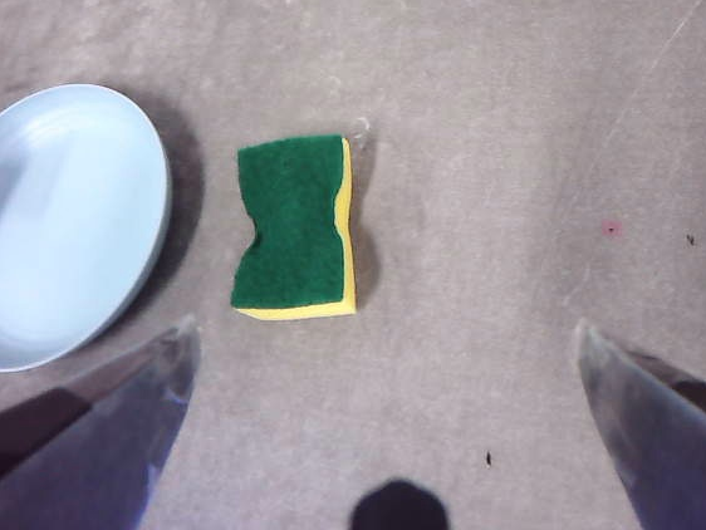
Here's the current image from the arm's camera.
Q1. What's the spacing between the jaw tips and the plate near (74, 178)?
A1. 35.5 cm.

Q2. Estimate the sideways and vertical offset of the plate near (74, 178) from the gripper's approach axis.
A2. Left by 22.3 cm; down by 4.2 cm.

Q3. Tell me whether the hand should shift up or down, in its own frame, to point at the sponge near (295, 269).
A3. Down.

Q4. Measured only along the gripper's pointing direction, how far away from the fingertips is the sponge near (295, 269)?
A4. 15.9 cm.

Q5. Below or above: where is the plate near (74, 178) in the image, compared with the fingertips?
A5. Above.

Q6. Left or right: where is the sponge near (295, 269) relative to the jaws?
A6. Left.

